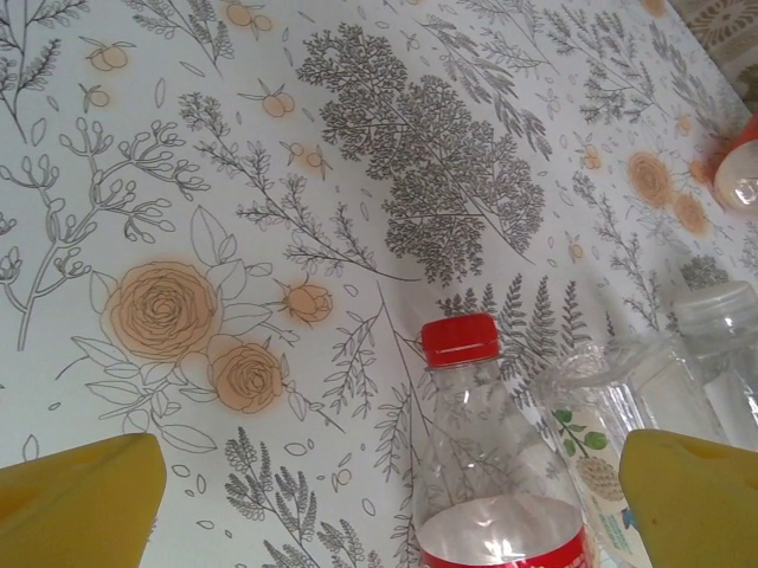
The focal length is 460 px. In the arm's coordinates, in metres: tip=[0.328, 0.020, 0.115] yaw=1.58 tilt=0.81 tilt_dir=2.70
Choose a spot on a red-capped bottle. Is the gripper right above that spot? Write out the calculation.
Red-capped bottle: pixel (495, 502)
Where the gripper would land: (283, 430)
Gap right in the picture ≈ 0.066 m
Gap up in the picture ≈ -0.024 m
Picture right, in the arm's axes = (cos(yaw), sin(yaw)) = (cos(1.58), sin(1.58)) = (-0.009, 1.000)
Picture up, in the arm's axes = (-sin(yaw), cos(yaw)) = (-1.000, -0.009)
Move = gap right * picture right + gap up * picture up = 0.066 * (-0.009, 1.000) + (-0.024) * (-1.000, -0.009) = (0.023, 0.066) m
New position = tip + move = (0.328, 0.020) + (0.023, 0.066) = (0.351, 0.086) m
Distance to move = sqrt(0.023^2 + 0.066^2) = 0.070 m
Lined up (within 0.02 m)? 0.070 >= 0.02, so no
